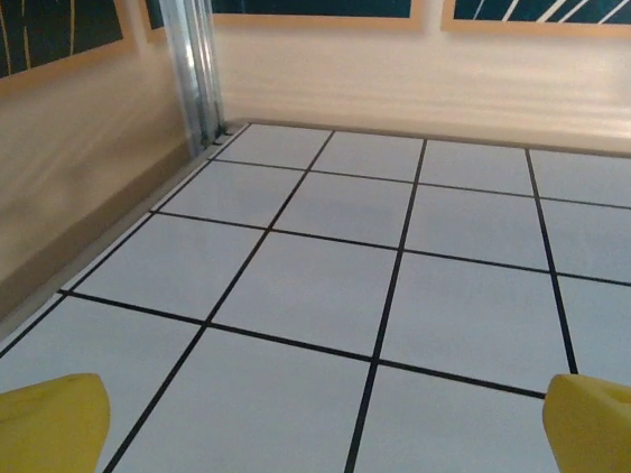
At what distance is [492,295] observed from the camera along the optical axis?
271 millimetres

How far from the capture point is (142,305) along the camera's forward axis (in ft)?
0.895

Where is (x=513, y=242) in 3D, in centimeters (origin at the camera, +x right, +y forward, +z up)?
(14.2, 31.5, -0.4)

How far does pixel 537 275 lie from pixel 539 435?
11.8 centimetres

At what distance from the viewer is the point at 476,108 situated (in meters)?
0.455

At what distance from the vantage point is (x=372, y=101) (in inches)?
18.97

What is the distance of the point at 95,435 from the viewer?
91 millimetres

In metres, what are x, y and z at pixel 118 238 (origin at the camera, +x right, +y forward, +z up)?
(-0.161, 0.360, -0.001)

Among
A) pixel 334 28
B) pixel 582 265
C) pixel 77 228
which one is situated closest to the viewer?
pixel 582 265

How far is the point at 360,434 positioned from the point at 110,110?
14.26 inches

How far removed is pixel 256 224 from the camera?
0.343 meters

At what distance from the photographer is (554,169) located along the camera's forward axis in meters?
0.404

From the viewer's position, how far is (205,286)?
28.6cm

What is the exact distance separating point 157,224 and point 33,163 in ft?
0.348

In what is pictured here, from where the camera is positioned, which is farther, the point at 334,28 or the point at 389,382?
the point at 334,28

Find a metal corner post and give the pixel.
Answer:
(191, 54)

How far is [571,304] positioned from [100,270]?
302mm

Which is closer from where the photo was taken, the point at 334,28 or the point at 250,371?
the point at 250,371
